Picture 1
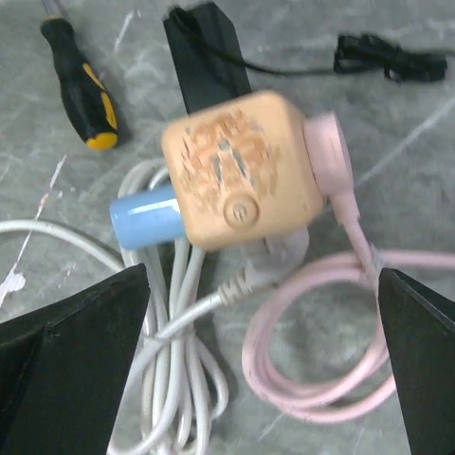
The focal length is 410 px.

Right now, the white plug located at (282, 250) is 5.4 centimeters from the gripper tips.
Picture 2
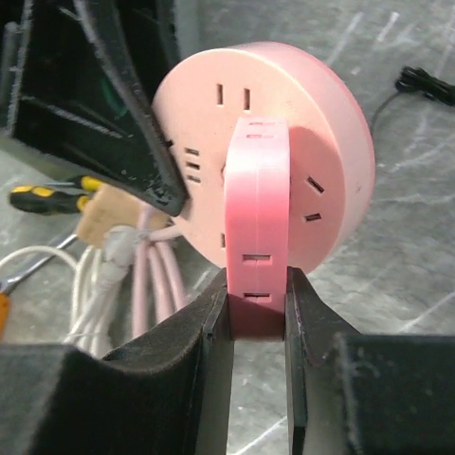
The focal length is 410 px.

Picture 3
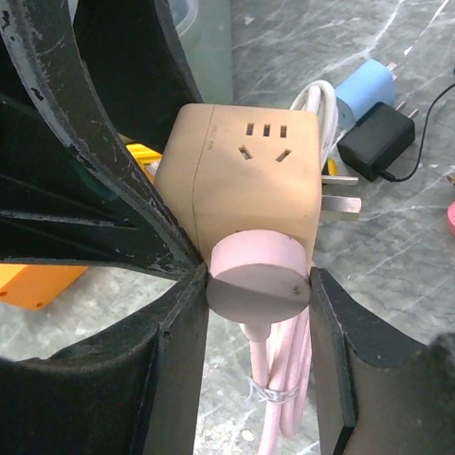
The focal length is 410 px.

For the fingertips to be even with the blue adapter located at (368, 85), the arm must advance 19.5 centimeters.
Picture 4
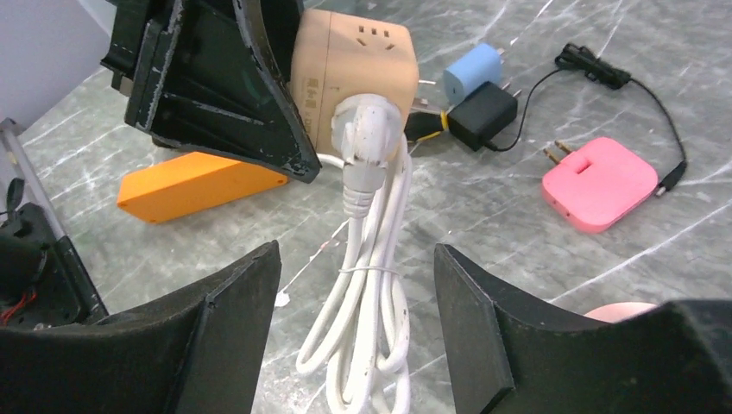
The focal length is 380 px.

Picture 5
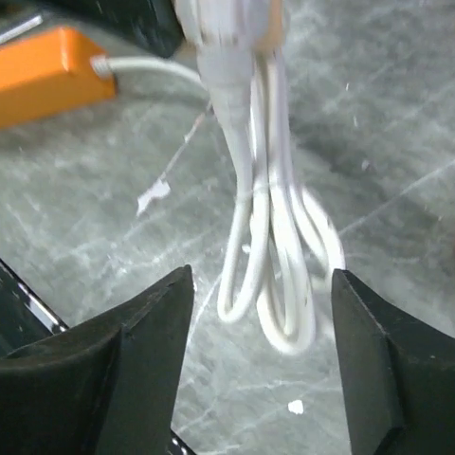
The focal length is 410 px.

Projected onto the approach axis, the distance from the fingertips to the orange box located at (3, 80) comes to 17.9 centimeters.
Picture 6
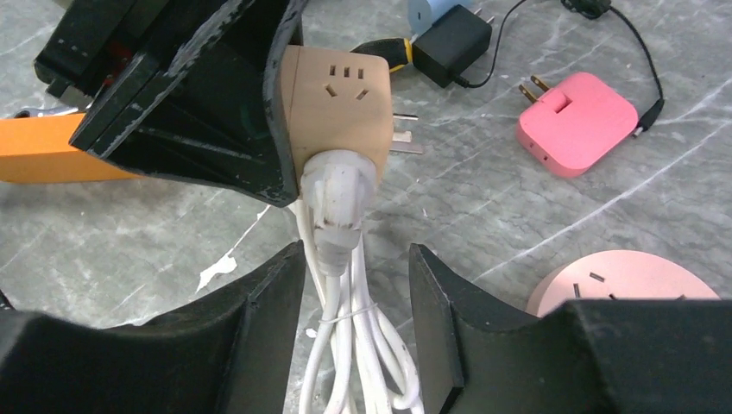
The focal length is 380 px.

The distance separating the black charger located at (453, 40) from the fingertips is 19.1 centimeters.
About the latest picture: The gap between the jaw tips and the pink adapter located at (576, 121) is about 18.5 centimeters.
